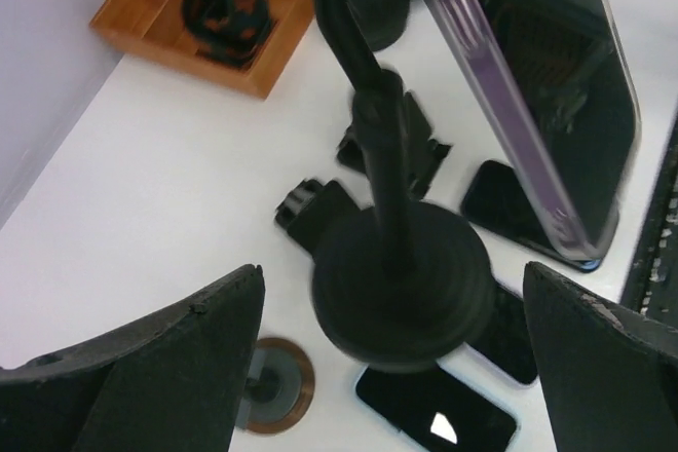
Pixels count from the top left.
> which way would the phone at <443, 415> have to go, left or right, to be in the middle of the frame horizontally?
left
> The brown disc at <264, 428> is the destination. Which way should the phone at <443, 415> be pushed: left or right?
left
